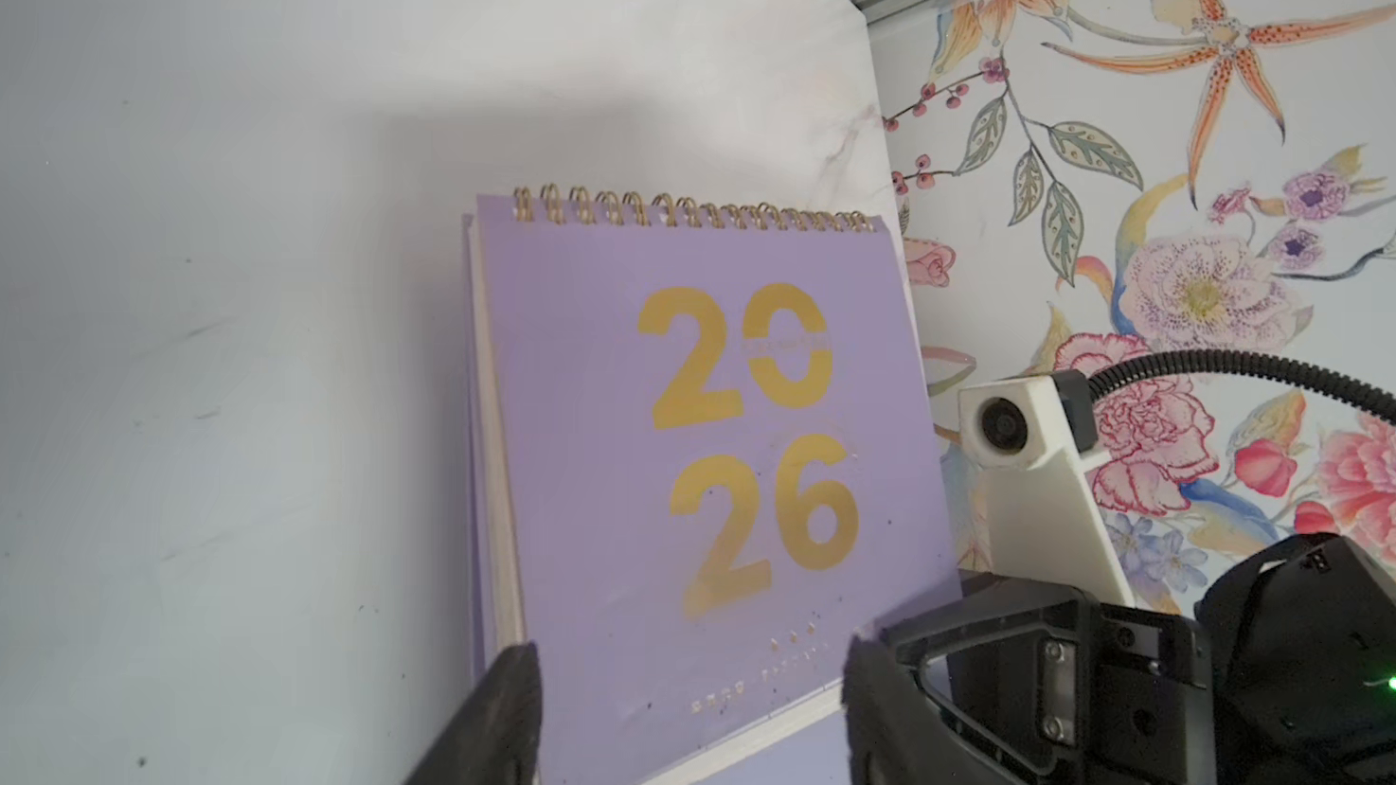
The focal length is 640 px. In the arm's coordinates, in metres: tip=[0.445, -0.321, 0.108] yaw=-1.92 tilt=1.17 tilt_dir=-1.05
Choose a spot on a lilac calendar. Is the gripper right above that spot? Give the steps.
Lilac calendar: at (715, 463)
Going straight down, the gripper lands at: (347, 634)
Offset right in the image ≈ 0.055 m
Offset up in the image ≈ 0.037 m
Image right, in the arm's axes = (cos(yaw), sin(yaw)) = (cos(-1.92), sin(-1.92)) = (-0.342, -0.940)
Image up, in the arm's axes = (-sin(yaw), cos(yaw)) = (0.940, -0.342)
Move = offset right · image right + offset up · image up = 0.055 · (-0.342, -0.940) + 0.037 · (0.940, -0.342) = (0.016, -0.064) m
Goal = tip + move = (0.445, -0.321) + (0.016, -0.064) = (0.461, -0.385) m
Distance to move = √(0.016² + (-0.064)²) = 0.066 m
Lined up (within 0.02 m)? 0.066 ≥ 0.02, so no
